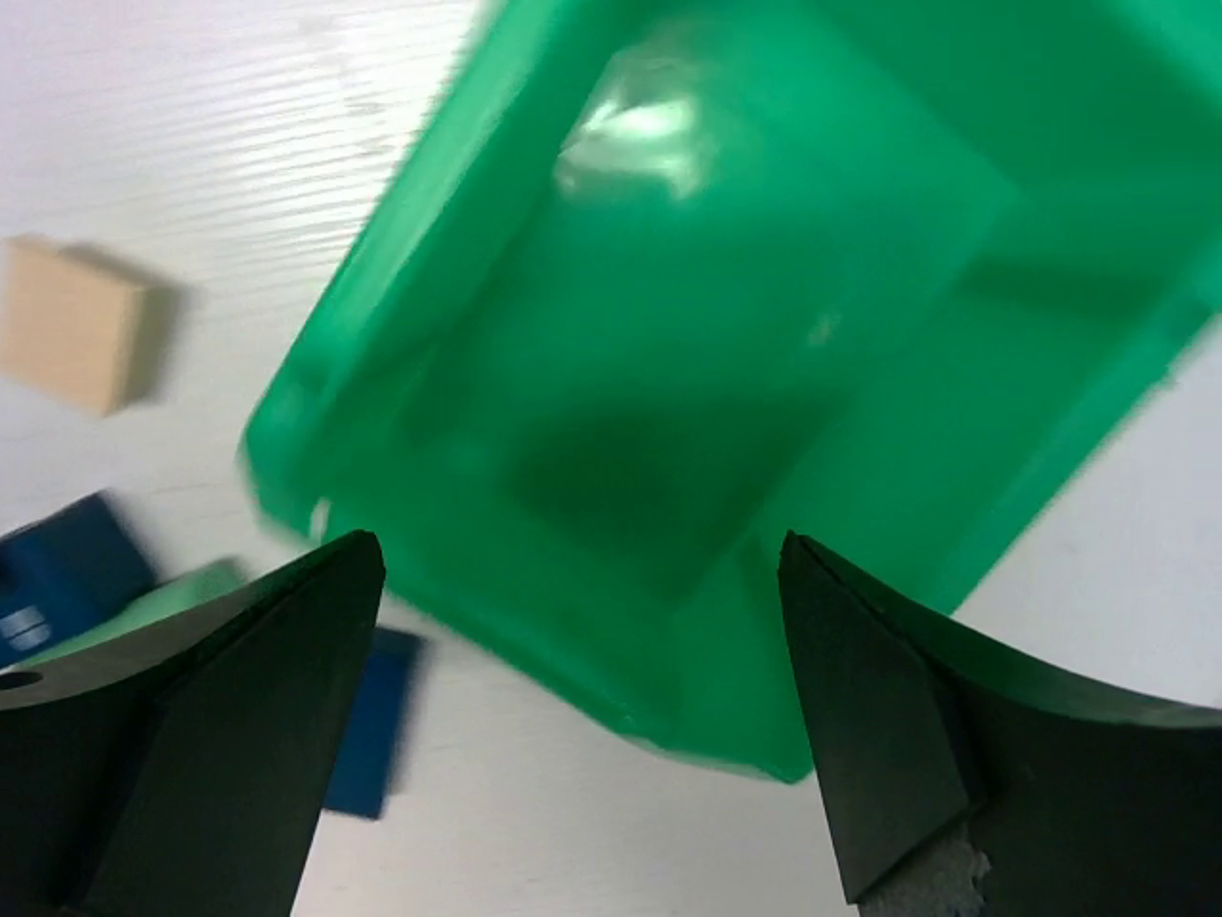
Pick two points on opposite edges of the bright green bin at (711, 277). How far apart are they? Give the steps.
True span ≈ 14.1 cm
Edges: (458, 80), (1075, 465)
Apparent span = √((1075 - 458)² + (465 - 80)²) = 727 px
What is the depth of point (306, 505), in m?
0.154
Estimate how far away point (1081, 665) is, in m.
0.229
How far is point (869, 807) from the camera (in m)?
0.099
